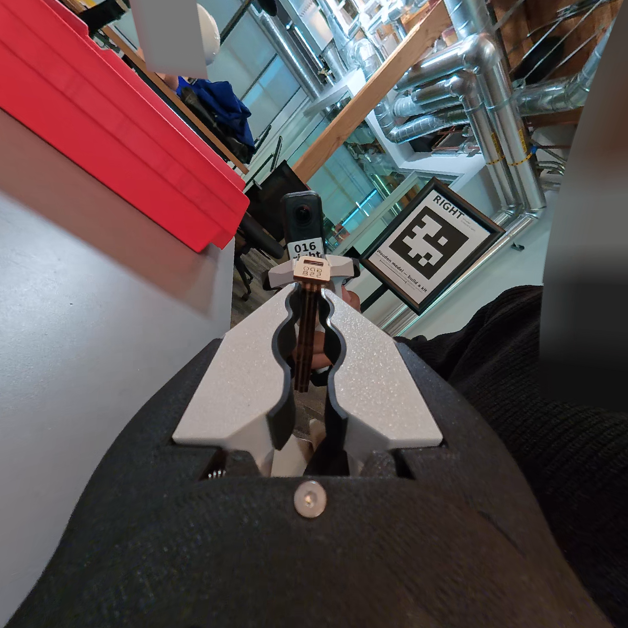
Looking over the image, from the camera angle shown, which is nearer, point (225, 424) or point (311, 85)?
point (225, 424)

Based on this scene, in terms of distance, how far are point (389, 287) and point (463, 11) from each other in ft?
8.30

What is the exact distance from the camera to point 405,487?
0.05 metres

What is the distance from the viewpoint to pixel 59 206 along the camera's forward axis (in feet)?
0.74

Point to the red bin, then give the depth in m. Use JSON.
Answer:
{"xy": [106, 115], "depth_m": 0.275}

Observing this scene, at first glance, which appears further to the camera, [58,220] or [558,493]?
[58,220]

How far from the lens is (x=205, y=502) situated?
5.0 centimetres

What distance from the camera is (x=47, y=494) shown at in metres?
0.10

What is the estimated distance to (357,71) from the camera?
3.46 metres

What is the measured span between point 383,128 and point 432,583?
4460 millimetres

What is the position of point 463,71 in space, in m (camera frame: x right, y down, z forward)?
(1.167, -1.894, 2.127)

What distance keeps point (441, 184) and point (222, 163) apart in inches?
23.21

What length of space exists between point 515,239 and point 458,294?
77.4 centimetres

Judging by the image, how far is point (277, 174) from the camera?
2.37 meters

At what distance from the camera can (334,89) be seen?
4.05 m

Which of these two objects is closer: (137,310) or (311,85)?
(137,310)

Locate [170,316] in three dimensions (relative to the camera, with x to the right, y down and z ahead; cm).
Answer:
(-12.1, 0.2, 23.0)

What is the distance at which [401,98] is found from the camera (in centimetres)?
328.7

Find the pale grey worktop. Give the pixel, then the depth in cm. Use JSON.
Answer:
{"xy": [77, 340], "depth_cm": 15.3}
